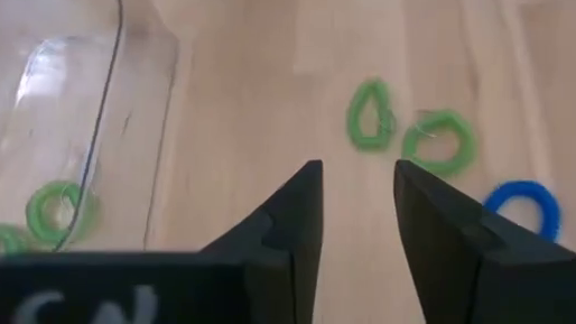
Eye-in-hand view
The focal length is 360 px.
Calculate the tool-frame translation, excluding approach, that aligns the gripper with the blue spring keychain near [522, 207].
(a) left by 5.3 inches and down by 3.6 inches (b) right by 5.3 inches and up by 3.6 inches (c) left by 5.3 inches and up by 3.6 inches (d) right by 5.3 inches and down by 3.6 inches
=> d
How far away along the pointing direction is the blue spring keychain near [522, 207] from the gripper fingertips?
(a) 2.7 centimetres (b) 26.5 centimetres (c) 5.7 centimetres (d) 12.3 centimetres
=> d
